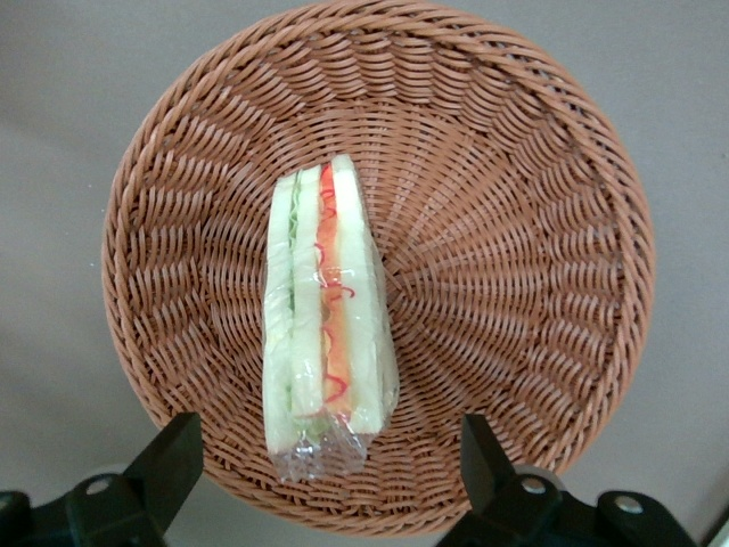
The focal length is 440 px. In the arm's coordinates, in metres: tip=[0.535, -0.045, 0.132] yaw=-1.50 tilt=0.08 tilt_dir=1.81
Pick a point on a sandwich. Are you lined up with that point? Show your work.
Sandwich: pixel (325, 343)
Spot straight below the gripper: (337, 410)
Gap right in the picture ≈ -0.007 m
Gap up in the picture ≈ 0.023 m
Picture right, in the arm's axes = (cos(yaw), sin(yaw)) = (cos(-1.50), sin(-1.50)) = (0.071, -0.997)
Picture up, in the arm's axes = (-sin(yaw), cos(yaw)) = (0.997, 0.071)
Move = gap right × picture right + gap up × picture up = -0.007 × (0.071, -0.997) + 0.023 × (0.997, 0.071) = (0.022, 0.009) m
New position = tip + move = (0.535, -0.045) + (0.022, 0.009) = (0.557, -0.036) m
Length of the move = √(0.022² + 0.009²) = 0.024 m
Lined up (within 0.02 m)? 0.024 ≥ 0.02, so no
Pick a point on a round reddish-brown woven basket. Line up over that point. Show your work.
Round reddish-brown woven basket: pixel (537, 171)
Spot straight below the gripper: (337, 410)
Gap right in the picture ≈ 0.100 m
Gap up in the picture ≈ 0.095 m
Picture right, in the arm's axes = (cos(yaw), sin(yaw)) = (cos(-1.50), sin(-1.50)) = (0.071, -0.997)
Picture up, in the arm's axes = (-sin(yaw), cos(yaw)) = (0.997, 0.071)
Move = gap right × picture right + gap up × picture up = 0.100 × (0.071, -0.997) + 0.095 × (0.997, 0.071) = (0.102, -0.093) m
New position = tip + move = (0.535, -0.045) + (0.102, -0.093) = (0.637, -0.138) m
Length of the move = √(0.102² + (-0.093)²) = 0.138 m
Lined up before the move (within 0.02 m)? 0.138 ≥ 0.02, so no
